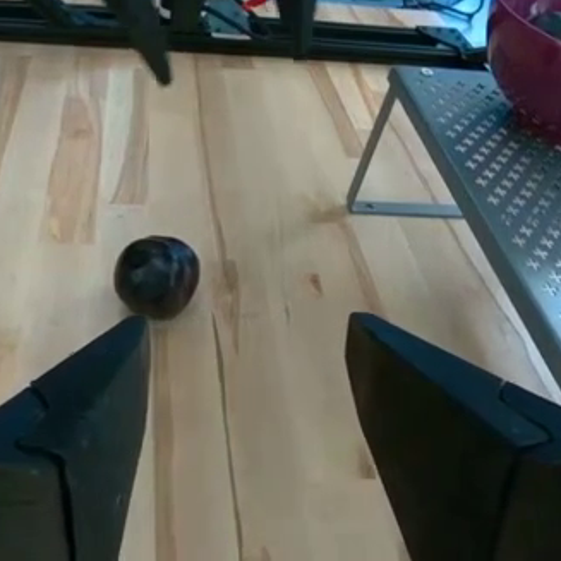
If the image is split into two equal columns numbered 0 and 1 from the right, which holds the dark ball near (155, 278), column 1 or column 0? column 1
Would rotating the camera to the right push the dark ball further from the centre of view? yes
